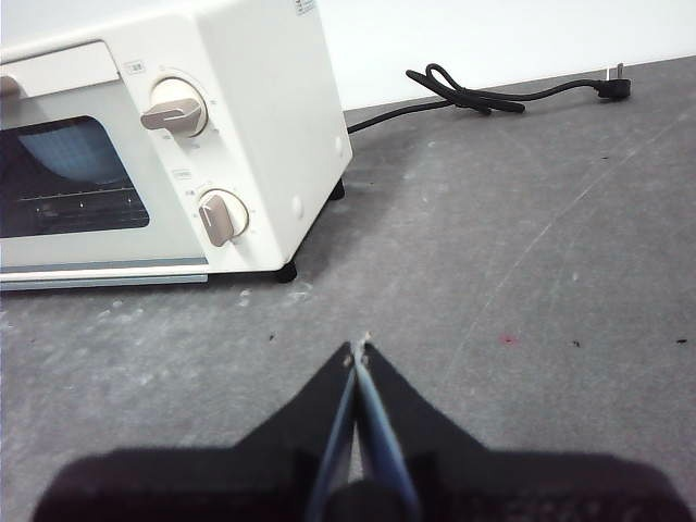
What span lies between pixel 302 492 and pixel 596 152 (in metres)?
0.484

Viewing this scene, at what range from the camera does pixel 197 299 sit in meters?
0.401

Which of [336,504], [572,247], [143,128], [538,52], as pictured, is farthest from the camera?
[538,52]

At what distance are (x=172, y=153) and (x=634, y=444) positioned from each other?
1.005 feet

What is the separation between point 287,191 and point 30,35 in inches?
7.38

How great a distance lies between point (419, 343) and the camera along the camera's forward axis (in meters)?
0.305

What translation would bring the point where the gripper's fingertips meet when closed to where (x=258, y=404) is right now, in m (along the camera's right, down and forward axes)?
(-0.058, 0.060, 0.159)

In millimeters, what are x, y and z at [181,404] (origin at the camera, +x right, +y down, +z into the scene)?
(-109, 90, 306)

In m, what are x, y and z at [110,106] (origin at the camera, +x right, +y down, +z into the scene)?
(-0.157, -0.098, 0.314)

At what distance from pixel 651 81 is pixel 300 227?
0.485 m

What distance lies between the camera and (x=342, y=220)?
46.2cm

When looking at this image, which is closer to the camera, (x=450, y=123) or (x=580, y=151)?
(x=580, y=151)

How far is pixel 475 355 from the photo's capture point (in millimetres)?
288

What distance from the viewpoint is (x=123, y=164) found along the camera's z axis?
0.340 m

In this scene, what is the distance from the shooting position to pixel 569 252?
1.146 feet

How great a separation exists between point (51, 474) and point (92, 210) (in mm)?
190

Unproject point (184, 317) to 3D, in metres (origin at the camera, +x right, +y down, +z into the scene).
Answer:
(-0.135, 0.045, 0.384)

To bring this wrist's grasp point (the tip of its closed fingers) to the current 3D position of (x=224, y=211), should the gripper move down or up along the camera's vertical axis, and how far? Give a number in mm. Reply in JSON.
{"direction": "up", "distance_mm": 58}

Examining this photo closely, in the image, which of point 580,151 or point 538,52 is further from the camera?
point 538,52

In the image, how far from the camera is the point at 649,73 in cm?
61.1

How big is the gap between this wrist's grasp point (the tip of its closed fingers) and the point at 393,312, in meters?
0.203

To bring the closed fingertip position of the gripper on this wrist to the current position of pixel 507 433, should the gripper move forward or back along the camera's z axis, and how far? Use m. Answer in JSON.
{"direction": "forward", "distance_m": 0.108}

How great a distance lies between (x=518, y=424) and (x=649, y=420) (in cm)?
5.9

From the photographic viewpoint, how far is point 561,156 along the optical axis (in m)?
0.478

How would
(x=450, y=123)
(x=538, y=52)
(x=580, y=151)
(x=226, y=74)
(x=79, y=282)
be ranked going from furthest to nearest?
(x=538, y=52)
(x=450, y=123)
(x=580, y=151)
(x=79, y=282)
(x=226, y=74)

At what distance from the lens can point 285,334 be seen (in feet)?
1.117

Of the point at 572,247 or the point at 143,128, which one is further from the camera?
the point at 572,247
